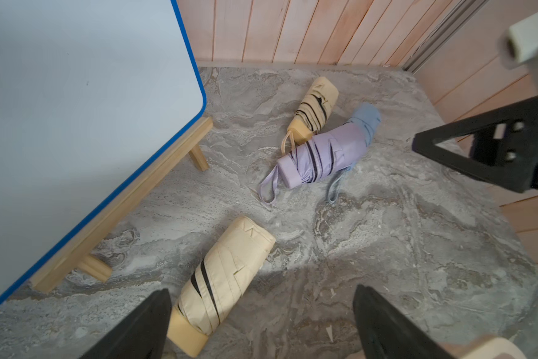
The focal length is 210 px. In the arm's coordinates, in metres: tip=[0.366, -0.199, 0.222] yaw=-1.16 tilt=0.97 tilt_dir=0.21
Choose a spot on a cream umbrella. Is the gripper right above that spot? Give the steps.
Cream umbrella: pixel (225, 277)
Going straight down, the gripper lands at: (223, 293)
Gap right in the picture: about 0.001 m
Gap up in the picture: about 0.015 m
Picture right, in the arm's axes = (cos(yaw), sin(yaw)) = (cos(-1.16), sin(-1.16)) = (0.399, -0.917)
Picture up, in the arm's axes = (-sin(yaw), cos(yaw)) = (0.917, 0.399)
Move = gap right * picture right + gap up * picture up = 0.001 * (0.399, -0.917) + 0.015 * (0.917, 0.399) = (0.014, 0.005) m
Target = tip + move = (0.366, -0.199) + (0.014, 0.005) = (0.380, -0.194) m
Length of the move = sqrt(0.014^2 + 0.005^2) = 0.015 m
Lined up (within 0.02 m)? 0.015 < 0.02, so yes
